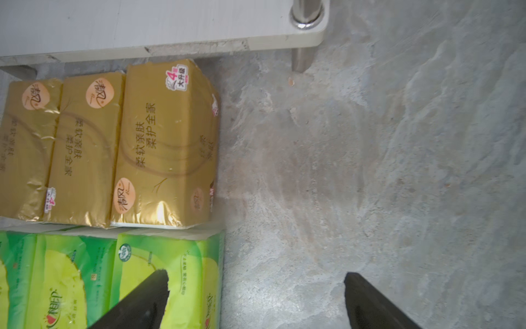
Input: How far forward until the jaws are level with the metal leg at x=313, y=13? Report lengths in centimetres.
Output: 14.1 cm
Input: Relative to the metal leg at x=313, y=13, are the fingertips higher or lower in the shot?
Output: lower
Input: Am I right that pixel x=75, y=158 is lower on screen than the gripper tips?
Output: no
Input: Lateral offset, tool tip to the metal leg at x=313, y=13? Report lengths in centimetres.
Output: right 5.0 cm
